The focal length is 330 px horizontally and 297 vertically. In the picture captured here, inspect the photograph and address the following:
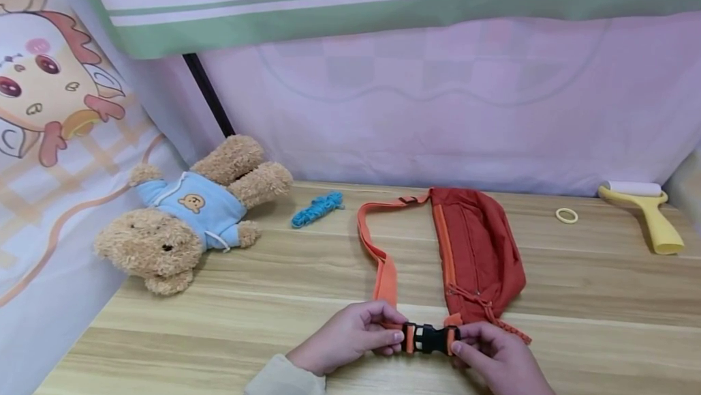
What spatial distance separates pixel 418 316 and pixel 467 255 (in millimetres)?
142

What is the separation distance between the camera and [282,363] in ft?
1.243

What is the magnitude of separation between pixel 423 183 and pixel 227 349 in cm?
51.3

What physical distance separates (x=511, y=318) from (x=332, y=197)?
15.76 inches

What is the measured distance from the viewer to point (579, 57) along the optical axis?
1.654 ft

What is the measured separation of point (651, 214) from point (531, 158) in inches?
9.64

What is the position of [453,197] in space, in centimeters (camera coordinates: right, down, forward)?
(21.0, 0.0, 64.5)

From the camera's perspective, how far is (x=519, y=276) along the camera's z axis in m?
0.464

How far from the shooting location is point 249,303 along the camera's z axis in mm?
524

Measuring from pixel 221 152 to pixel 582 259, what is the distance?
68.3 centimetres

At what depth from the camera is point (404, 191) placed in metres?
0.702

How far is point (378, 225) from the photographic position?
64.5 centimetres

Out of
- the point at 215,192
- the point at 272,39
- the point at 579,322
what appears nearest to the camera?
the point at 579,322

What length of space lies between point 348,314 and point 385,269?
11.8 cm

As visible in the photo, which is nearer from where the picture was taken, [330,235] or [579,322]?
[579,322]

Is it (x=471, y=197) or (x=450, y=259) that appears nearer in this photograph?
(x=450, y=259)

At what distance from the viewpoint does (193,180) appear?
1.985 feet

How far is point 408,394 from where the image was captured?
409 millimetres

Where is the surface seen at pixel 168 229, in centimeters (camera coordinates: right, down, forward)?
(-26.8, 5.3, 52.4)

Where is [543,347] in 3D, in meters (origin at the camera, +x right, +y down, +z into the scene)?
(0.271, 0.233, 0.427)

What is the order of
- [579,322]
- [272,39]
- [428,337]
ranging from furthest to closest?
[272,39] → [579,322] → [428,337]

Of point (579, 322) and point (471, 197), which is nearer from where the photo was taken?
point (579, 322)

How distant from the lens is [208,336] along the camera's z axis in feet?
1.622
